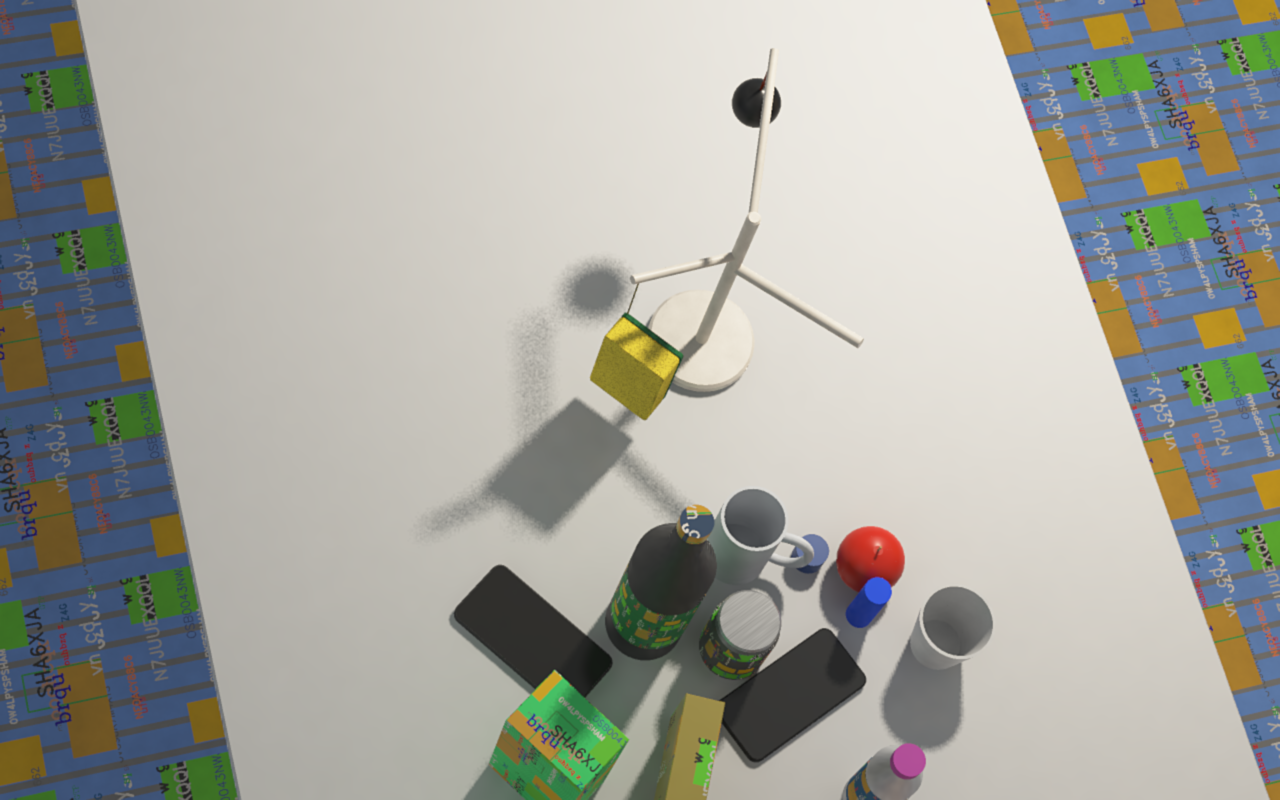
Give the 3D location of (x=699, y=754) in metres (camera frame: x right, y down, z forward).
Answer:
(0.054, 0.323, 2.141)

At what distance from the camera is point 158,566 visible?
3100mm

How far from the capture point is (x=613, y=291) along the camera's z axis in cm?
240.3

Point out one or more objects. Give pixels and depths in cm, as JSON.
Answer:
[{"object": "box", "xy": [556, 745], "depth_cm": 204.4}, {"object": "phone", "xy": [791, 694], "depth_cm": 226.1}]

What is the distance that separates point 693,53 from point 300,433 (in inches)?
23.86

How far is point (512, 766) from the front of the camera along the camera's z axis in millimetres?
2140

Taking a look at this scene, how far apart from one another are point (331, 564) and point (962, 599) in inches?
23.96

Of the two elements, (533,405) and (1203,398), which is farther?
(1203,398)

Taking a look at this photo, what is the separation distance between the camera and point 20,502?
10.186ft

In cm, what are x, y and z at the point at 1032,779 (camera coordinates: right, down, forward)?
(38.0, 36.7, 227.4)

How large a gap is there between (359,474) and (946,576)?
0.590 metres

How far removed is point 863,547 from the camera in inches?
89.52

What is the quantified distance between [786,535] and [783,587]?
96 millimetres

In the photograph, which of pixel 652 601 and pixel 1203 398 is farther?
pixel 1203 398

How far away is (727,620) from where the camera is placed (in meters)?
2.189

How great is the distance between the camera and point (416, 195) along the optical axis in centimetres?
241.0

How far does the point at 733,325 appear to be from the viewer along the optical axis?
2393mm

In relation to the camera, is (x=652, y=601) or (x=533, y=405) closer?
(x=652, y=601)
